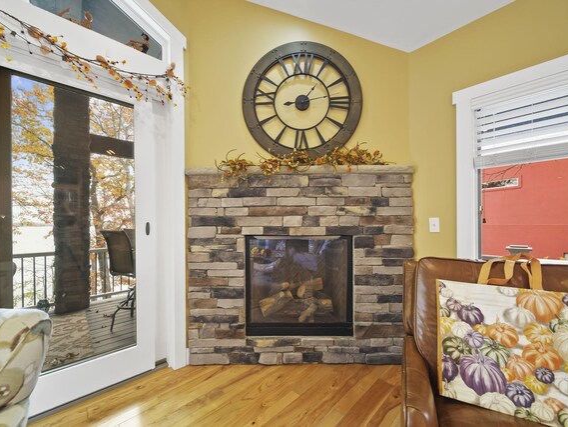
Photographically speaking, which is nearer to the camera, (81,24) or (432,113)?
(81,24)

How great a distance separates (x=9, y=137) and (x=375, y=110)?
2.36 metres

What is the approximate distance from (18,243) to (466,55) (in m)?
3.10

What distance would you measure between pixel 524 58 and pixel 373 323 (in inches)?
80.0

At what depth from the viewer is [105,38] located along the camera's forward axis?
156 cm

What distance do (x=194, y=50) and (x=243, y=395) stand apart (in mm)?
2533

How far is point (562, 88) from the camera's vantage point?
138 cm

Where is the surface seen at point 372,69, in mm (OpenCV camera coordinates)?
(736, -1182, 1987)

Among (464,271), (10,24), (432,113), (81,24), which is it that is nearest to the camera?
(464,271)

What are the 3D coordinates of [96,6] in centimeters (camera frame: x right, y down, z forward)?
(-120, -132, 162)

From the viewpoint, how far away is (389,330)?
1858 millimetres

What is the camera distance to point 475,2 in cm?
158

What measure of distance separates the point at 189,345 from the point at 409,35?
2952 mm

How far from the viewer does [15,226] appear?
1.41 m

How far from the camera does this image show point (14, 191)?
4.61 ft

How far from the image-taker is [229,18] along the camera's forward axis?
78.5 inches

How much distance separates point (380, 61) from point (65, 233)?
2586 millimetres

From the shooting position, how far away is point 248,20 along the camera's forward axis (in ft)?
6.53

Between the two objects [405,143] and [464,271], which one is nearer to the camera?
[464,271]

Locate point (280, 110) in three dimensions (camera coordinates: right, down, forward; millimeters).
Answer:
(-27, -838, 1999)

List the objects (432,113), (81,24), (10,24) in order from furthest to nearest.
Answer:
(432,113)
(81,24)
(10,24)

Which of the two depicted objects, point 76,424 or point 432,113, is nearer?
point 76,424

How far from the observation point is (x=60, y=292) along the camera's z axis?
5.13 ft
